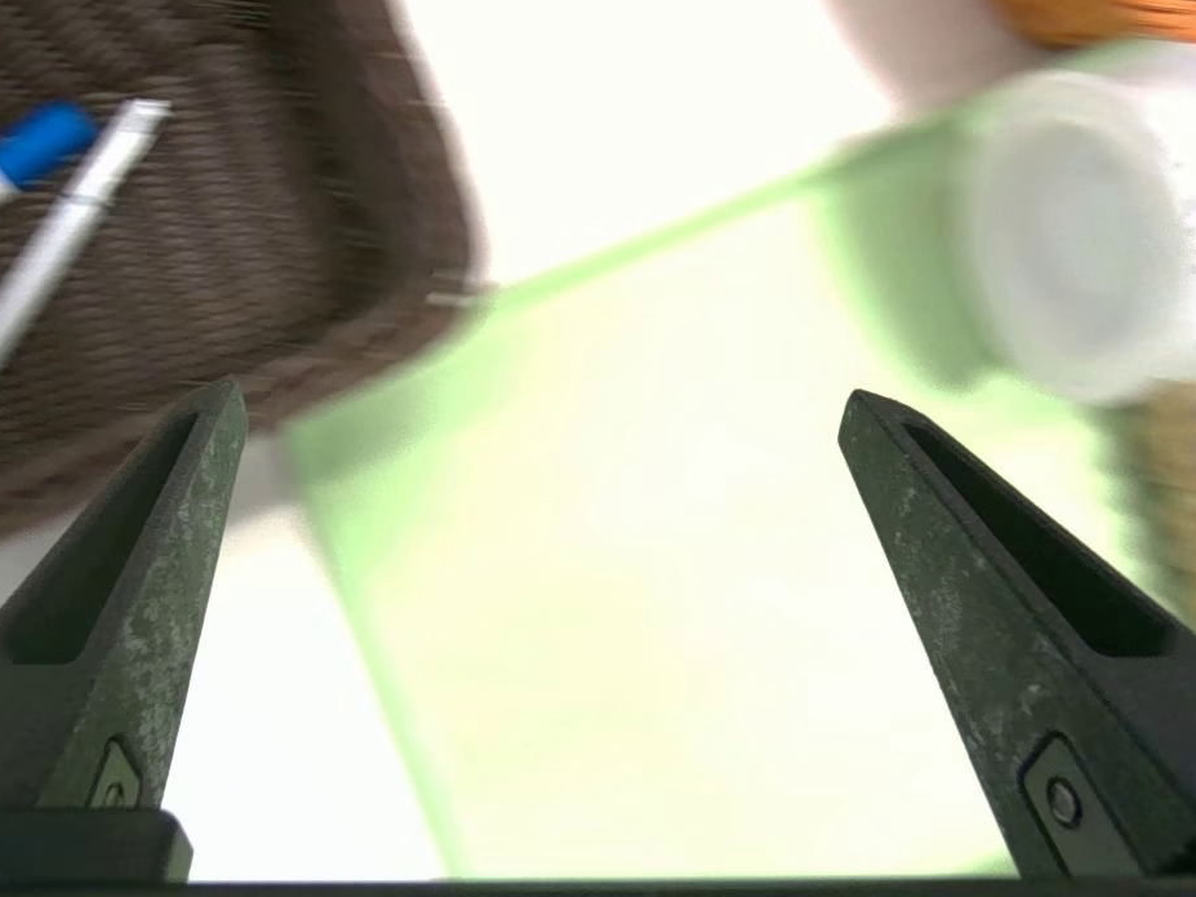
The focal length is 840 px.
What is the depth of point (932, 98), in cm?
33.1
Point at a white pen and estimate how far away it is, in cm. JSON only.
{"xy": [32, 279], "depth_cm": 31.4}
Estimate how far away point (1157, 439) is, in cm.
29.4
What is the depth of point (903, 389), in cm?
31.8
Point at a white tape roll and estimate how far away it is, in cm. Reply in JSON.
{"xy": [1128, 178], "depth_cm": 23.6}
